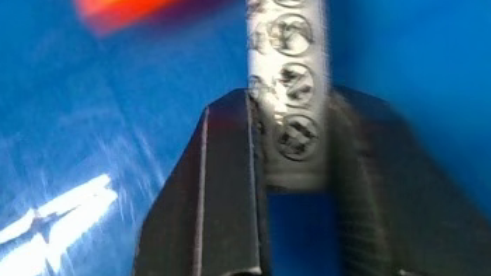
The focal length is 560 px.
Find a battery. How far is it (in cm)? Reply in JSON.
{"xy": [284, 53], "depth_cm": 9.4}
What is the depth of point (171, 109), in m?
0.12
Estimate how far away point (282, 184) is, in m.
0.09
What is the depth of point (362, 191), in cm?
7.1
